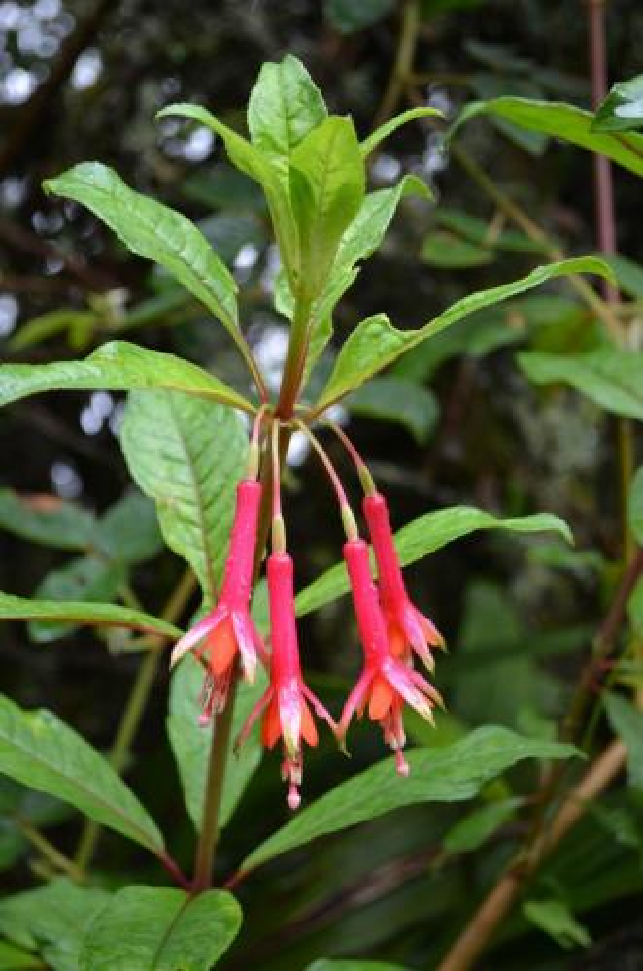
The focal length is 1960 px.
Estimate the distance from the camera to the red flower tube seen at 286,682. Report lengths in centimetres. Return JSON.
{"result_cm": 39.2}
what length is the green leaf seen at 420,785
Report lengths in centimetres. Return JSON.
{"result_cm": 7.9}
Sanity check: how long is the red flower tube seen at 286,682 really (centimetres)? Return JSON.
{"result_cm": 5.1}
